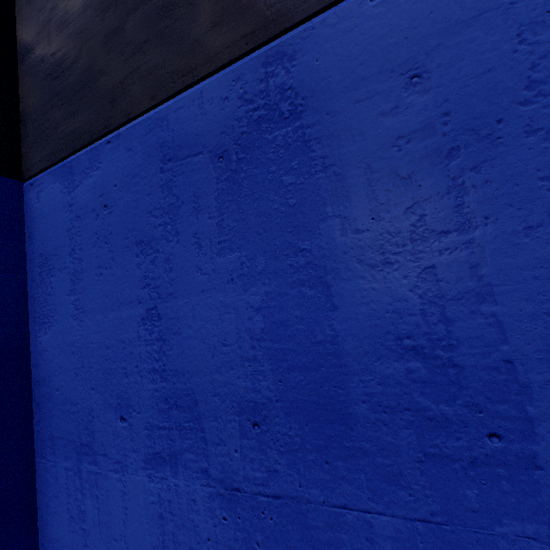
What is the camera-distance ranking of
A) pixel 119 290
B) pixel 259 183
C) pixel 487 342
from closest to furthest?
1. pixel 487 342
2. pixel 259 183
3. pixel 119 290

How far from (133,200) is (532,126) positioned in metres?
2.16

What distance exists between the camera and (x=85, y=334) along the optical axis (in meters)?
2.08

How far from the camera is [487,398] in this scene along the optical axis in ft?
3.50

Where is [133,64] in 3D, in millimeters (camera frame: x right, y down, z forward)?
(-1024, -1521, 1991)

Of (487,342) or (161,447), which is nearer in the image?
(487,342)

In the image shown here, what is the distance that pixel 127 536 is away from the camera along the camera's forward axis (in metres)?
1.81

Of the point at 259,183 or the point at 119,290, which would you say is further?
the point at 119,290

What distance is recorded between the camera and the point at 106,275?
201 cm

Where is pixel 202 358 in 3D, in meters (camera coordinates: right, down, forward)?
(-0.43, 0.50, 1.63)

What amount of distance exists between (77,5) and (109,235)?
2.05 m

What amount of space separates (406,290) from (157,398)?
161 centimetres

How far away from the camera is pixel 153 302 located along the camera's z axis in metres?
1.81

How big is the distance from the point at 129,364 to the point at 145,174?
130 centimetres

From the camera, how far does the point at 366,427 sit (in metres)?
1.24

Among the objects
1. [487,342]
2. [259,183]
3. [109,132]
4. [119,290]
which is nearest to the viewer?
[487,342]

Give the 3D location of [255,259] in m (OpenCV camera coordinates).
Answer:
(-0.11, -0.09, 1.51)

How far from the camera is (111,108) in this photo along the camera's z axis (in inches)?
81.6

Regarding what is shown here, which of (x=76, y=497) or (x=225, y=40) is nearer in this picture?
(x=225, y=40)

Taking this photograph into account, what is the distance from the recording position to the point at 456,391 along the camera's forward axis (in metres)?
1.11

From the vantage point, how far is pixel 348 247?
1.31m

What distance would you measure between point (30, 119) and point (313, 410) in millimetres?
3438

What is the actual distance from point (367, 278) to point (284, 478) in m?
1.09
